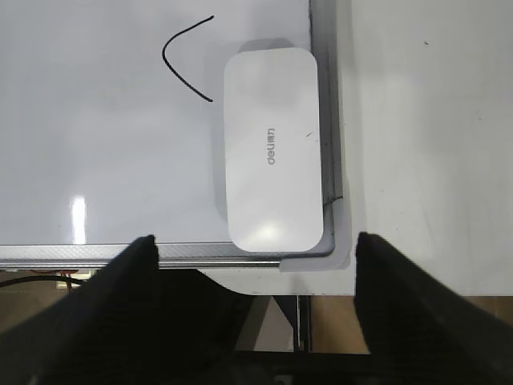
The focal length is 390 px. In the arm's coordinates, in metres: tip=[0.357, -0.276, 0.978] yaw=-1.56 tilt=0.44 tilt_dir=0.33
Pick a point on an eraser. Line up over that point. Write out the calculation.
Eraser: pixel (275, 173)
Spot straight below the gripper: (280, 217)
Gap right in the picture ~ -0.003 m
Gap up in the picture ~ 0.027 m
Picture right, in the arm's axes = (cos(yaw), sin(yaw)) = (cos(-1.56), sin(-1.56)) = (0.011, -1.000)
Picture up, in the arm's axes = (-sin(yaw), cos(yaw)) = (1.000, 0.011)
Move = gap right * picture right + gap up * picture up = -0.003 * (0.011, -1.000) + 0.027 * (1.000, 0.011) = (0.027, 0.003) m
Goal = tip + move = (0.357, -0.276) + (0.027, 0.003) = (0.384, -0.273) m
Distance to move = sqrt(0.027**2 + 0.003**2) = 0.027 m
Already lined up (within 0.02 m)? 0.027 >= 0.02, so no
